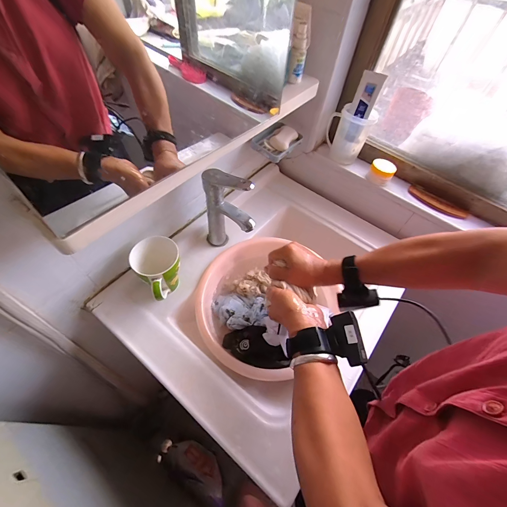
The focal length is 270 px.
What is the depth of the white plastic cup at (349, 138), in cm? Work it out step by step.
Opposite edges: (373, 109), (341, 164)
Real size: about 16.3 cm
Apparent size = sqrt((373 - 341)^2 + (164 - 109)^2) = 64 px
Depth = focal length * real size / apparent size = 270 * 16.3 / 64 = 68.8 cm
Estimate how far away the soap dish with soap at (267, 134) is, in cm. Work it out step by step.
Opposite edges: (271, 161), (300, 133)
Real size: about 10.2 cm
Apparent size = sqrt((300 - 271)^2 + (161 - 133)^2) = 40 px
Depth = focal length * real size / apparent size = 270 * 10.2 / 40 = 68.8 cm
